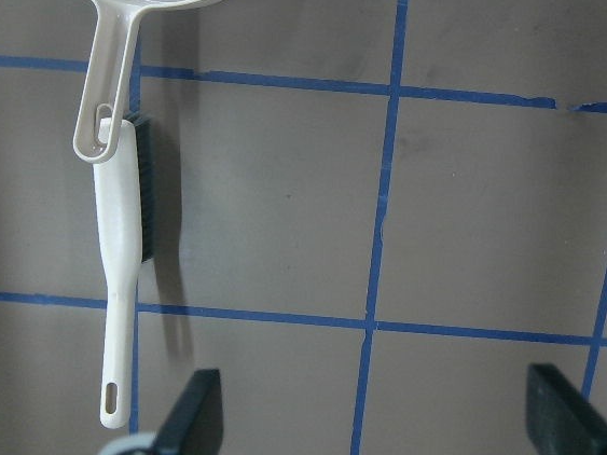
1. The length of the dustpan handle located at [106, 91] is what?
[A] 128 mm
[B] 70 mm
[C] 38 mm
A
